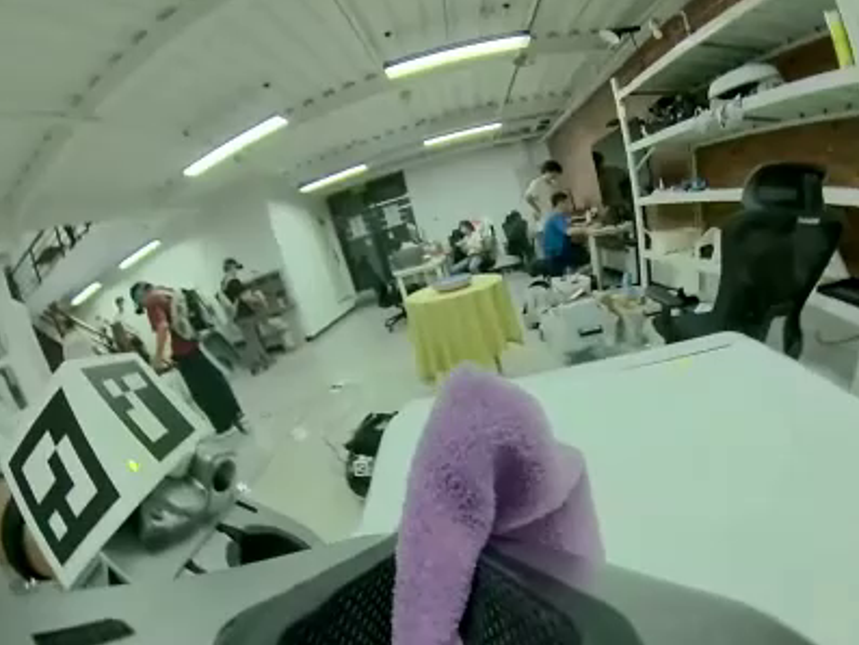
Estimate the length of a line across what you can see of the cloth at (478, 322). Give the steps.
True size ≈ 65.1 cm
Edge pixels: (411, 338), (517, 314)
Apparent size = √((517 - 411)² + (338 - 314)²) = 109 px
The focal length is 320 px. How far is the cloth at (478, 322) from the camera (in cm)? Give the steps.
Distance = focal length · true size / apparent size = 320 · 65.1 / 109 = 191.1 cm
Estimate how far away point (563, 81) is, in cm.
343.6
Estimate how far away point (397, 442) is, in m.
0.479
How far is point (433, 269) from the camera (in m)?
4.033
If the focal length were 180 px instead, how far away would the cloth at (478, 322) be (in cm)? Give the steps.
Distance = focal length · true size / apparent size = 180 · 65.1 / 109 = 107.5 cm
